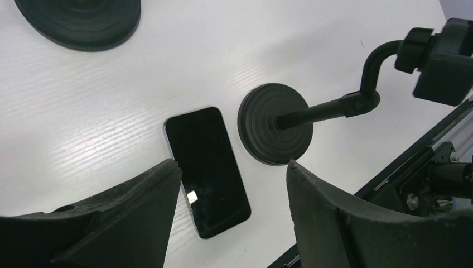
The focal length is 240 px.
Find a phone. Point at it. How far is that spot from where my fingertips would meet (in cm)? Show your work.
Where the fingertips would meet: at (232, 163), depth ~ 14.9 cm
Phone: at (196, 130), depth ~ 28.3 cm
Forward = object depth - fingertip depth = 28.3 - 14.9 = 13.4 cm
Right of the fingertips ~ -4.6 cm
Down from the fingertips ~ -2.3 cm
Total distance = sqrt(forward**2 + right**2 + down**2) = sqrt(13.4**2 + (-4.6)**2 + (-2.3)**2) = 14.4 cm
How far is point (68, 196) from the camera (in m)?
0.234
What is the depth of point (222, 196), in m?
0.289
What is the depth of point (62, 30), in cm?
23.4
